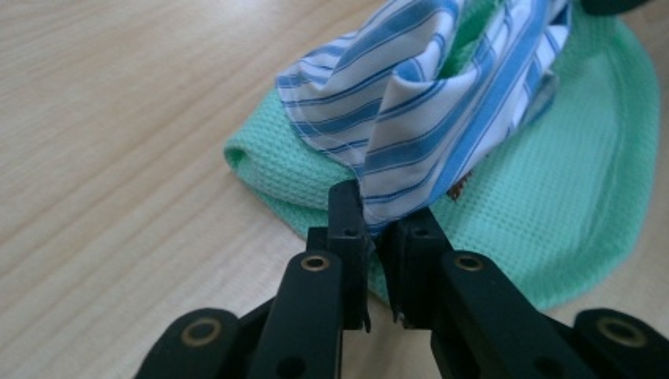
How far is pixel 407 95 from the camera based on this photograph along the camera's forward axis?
0.062 metres

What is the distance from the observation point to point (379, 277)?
0.097 meters

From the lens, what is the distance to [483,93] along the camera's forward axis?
0.230 ft

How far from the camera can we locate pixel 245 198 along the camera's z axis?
0.129 metres

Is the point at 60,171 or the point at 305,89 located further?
the point at 60,171

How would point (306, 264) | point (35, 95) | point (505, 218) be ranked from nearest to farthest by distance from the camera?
point (306, 264) → point (505, 218) → point (35, 95)

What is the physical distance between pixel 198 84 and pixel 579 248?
0.167m

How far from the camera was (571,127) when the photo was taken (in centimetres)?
14.9

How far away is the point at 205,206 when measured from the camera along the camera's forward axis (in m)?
0.127

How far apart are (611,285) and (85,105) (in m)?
0.217

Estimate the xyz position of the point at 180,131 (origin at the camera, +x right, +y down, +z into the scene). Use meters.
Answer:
(-0.062, -0.023, 0.138)

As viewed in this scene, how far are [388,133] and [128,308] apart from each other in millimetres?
102

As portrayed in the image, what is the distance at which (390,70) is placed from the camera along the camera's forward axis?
7.2 cm

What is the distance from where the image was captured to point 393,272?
8.2cm

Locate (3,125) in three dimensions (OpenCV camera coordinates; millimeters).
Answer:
(-131, -25, 134)

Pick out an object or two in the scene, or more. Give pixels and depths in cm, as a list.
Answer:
- striped cloth (418, 101): 6.3 cm
- green cloth (553, 213): 13.2 cm

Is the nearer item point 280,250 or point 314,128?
point 314,128

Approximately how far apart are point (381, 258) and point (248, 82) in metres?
0.101
